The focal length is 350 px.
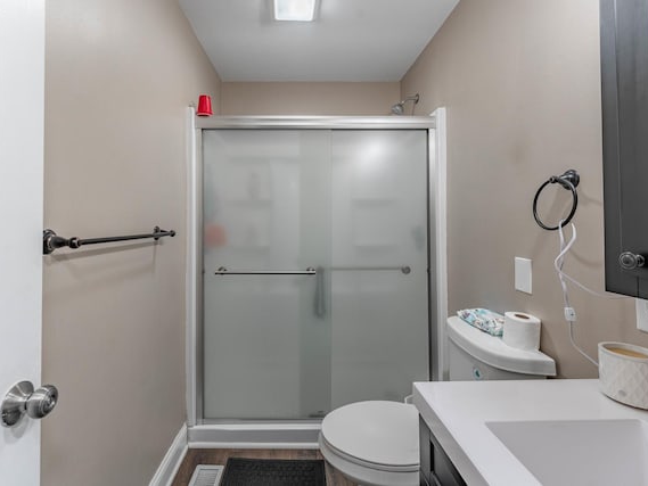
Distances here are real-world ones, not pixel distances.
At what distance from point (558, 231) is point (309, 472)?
62.0 inches

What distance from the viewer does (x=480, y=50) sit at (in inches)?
60.9

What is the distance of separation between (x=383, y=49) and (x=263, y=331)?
75.1 inches

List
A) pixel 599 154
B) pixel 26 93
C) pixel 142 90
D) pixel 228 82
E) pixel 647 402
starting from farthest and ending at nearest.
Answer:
1. pixel 228 82
2. pixel 142 90
3. pixel 599 154
4. pixel 647 402
5. pixel 26 93

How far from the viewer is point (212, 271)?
6.60 ft

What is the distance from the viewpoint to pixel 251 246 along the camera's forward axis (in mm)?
2016

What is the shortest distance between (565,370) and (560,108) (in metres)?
0.81

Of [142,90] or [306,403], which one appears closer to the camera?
[142,90]

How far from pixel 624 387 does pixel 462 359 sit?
570mm

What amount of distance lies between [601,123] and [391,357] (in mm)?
1566

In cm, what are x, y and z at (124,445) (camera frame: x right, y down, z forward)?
(-72, 73, 126)

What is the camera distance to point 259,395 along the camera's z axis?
203cm

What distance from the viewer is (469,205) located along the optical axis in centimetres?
170

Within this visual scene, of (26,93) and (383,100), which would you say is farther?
(383,100)

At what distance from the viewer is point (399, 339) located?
2050mm

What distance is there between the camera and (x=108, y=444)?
1156 mm

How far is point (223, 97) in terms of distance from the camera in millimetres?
2701

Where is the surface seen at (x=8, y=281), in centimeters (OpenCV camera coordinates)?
(-50, 6, 56)

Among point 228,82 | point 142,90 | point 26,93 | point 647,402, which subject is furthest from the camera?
point 228,82

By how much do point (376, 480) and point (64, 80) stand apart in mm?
1481

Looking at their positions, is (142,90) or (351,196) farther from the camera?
(351,196)

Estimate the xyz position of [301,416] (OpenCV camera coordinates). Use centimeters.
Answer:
(-13, 101, 203)

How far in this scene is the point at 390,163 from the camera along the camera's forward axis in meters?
2.04
